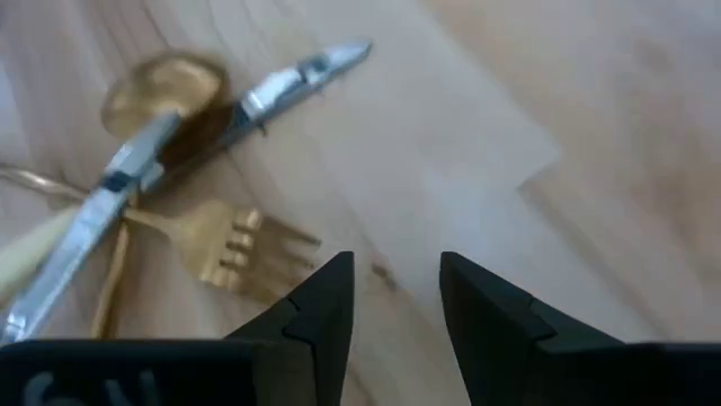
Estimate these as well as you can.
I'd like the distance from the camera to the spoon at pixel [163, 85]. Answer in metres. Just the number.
0.154

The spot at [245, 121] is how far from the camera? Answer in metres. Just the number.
0.141

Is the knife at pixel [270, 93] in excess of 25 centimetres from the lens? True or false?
False

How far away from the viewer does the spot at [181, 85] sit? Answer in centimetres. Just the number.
15.2

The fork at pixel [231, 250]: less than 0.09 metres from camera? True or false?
False

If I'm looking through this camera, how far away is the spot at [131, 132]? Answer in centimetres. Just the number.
15.0

